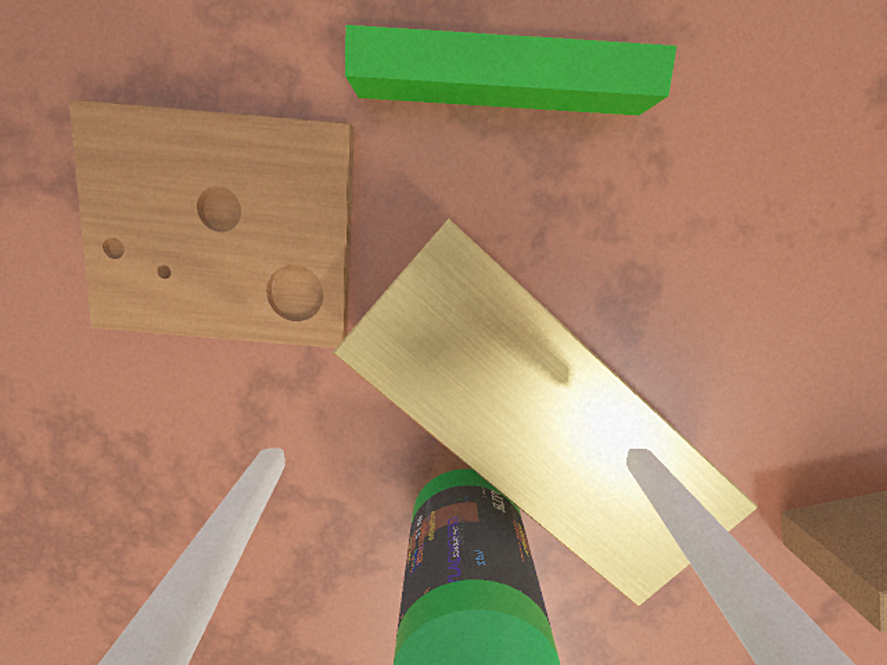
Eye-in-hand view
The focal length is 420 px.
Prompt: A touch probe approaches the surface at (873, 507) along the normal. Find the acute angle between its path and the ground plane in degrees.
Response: ~0 deg.

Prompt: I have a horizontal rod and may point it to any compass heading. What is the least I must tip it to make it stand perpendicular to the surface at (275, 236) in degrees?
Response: ~90 deg.

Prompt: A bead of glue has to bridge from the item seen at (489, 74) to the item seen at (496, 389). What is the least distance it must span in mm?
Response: ~49 millimeters.

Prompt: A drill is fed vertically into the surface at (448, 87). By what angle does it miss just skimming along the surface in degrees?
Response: ~1 deg.

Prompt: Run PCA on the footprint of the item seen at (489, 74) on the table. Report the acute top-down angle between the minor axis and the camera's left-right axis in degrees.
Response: ~89 deg.

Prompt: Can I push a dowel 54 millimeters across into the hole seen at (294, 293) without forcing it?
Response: No.

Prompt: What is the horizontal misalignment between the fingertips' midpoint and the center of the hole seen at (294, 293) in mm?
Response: ~83 millimeters.

